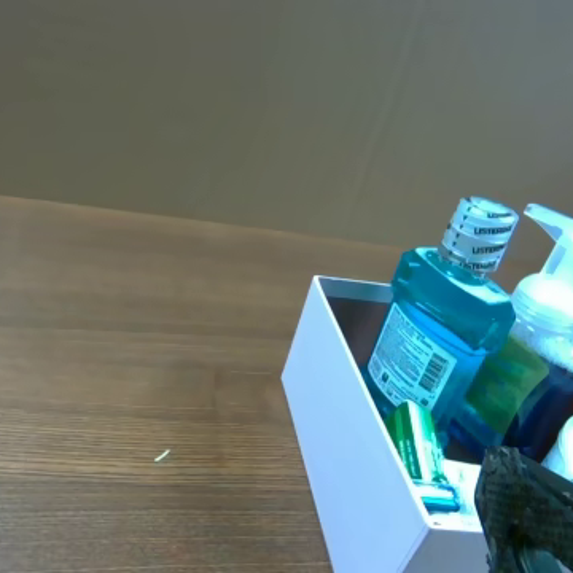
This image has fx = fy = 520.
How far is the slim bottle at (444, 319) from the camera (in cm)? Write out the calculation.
Actual size ≈ 12.5 cm
Endpoints: (413, 400), (491, 201)
Size in pixels = √((491 - 413)² + (400 - 201)²) = 214 px
Distance = focal length × actual size / size in pixels = 520 × 12.5 / 214 = 30.4 cm
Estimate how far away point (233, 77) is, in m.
0.543
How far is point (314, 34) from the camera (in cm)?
52.8
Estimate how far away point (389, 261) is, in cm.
63.2
